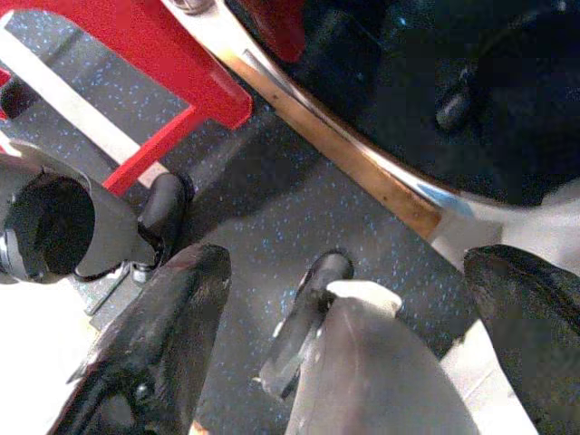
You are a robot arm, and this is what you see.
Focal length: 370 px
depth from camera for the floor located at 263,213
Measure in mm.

631 mm

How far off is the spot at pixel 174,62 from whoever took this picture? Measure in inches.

15.9 in

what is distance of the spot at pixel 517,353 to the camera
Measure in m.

0.080 m

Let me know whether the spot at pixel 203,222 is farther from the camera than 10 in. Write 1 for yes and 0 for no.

1

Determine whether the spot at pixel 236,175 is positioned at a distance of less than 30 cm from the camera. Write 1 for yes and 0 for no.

0

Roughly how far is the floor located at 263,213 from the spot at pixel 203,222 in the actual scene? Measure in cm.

10.8 cm

